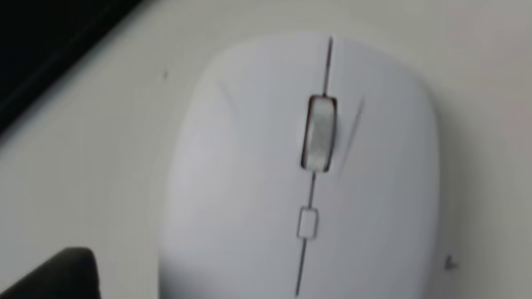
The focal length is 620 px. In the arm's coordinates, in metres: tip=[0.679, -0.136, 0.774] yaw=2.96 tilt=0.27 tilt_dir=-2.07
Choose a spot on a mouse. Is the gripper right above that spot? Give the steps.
Mouse: pixel (300, 235)
Where the gripper would land: (326, 207)
Error right in the image ~ -0.007 m
Error up in the image ~ -0.006 m
Image right, in the arm's axes = (cos(yaw), sin(yaw)) = (cos(2.96), sin(2.96)) = (-0.984, 0.181)
Image up, in the arm's axes = (-sin(yaw), cos(yaw)) = (-0.181, -0.984)
Move = error right * image right + error up * image up = -0.007 * (-0.984, 0.181) + (-0.006) * (-0.181, -0.984) = (0.008, 0.005) m
New position = tip + move = (0.679, -0.136) + (0.008, 0.005) = (0.687, -0.131) m
Length of the move = sqrt(0.008**2 + 0.005**2) = 0.009 m
Lined up (within 0.02 m)? 0.009 < 0.02, so yes
